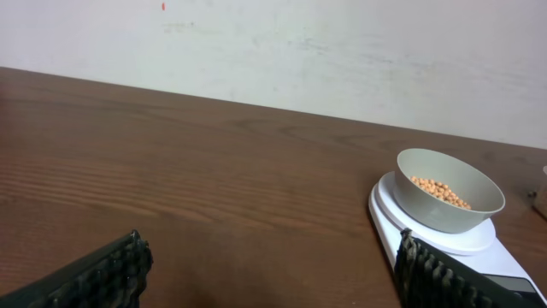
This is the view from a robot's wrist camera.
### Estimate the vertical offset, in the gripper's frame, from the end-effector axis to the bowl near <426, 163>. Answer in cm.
Down by 10.6 cm

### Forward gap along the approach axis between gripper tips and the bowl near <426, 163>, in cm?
~26.2 cm

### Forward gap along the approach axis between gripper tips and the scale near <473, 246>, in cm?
~16.1 cm

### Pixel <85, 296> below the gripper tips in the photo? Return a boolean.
True

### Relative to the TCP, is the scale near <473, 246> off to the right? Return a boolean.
True

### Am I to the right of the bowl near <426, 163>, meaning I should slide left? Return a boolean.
False

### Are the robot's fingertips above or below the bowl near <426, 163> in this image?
Below

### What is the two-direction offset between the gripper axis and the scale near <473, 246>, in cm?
Right by 22.4 cm, then down by 15.7 cm

